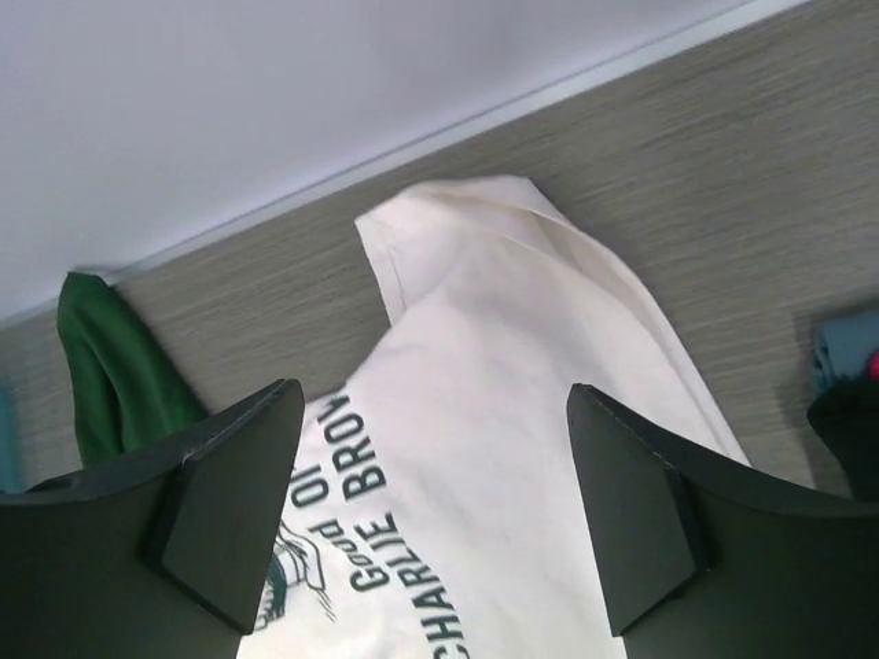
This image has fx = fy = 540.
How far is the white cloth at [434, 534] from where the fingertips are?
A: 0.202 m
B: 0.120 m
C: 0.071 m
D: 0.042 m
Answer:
A: 0.202 m
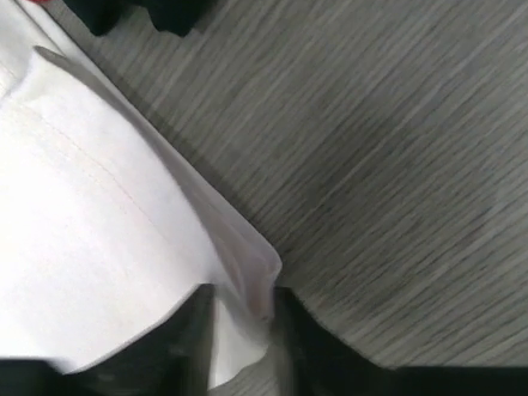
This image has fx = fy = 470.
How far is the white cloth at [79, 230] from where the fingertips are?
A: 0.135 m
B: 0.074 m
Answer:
B: 0.074 m
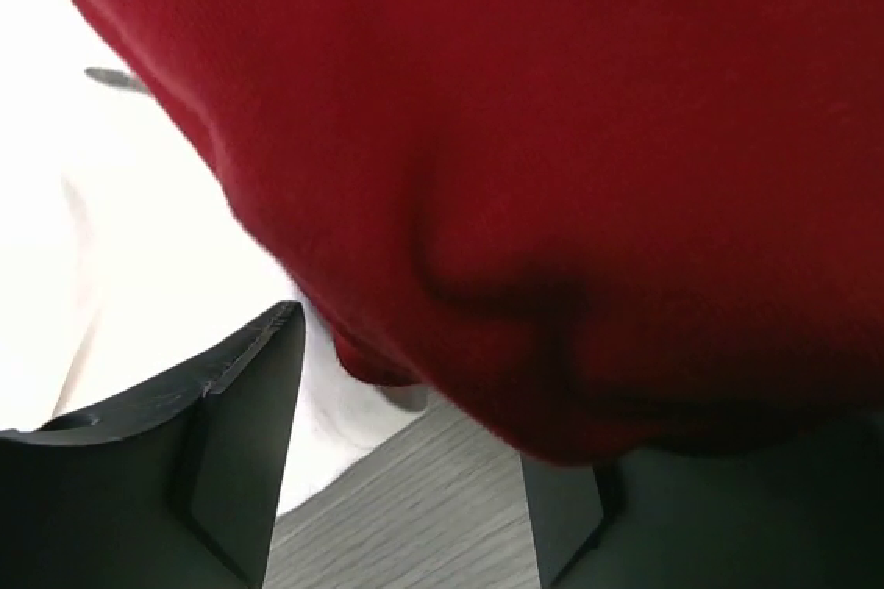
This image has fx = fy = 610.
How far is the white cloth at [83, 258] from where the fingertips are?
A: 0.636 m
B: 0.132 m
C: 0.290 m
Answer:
B: 0.132 m
